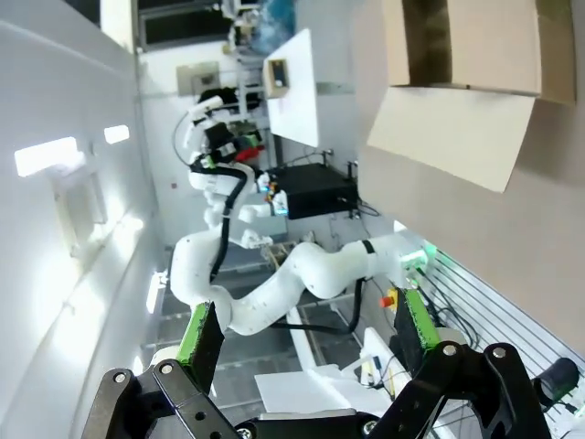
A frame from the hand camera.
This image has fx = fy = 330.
The box near <466, 64> has a depth from the camera of 1.2 feet.
Along the camera's viewing axis, the point at <75, 287> is 8.3 feet out.
From the point at <197, 346> to the box near <466, 64> it is 1.5 feet.
In this image, the depth of the point at <197, 346> is roughly 0.4 feet.
Of the point at <441, 176> and the point at <7, 230>, the one with the larger depth is the point at <7, 230>.
In camera coordinates, the point at <168, 165> has a depth of 19.9 feet.
From where the picture was taken, the point at <79, 116> is about 9.8 feet away.
The camera sees the point at <29, 137> at a depth of 6.4 feet.
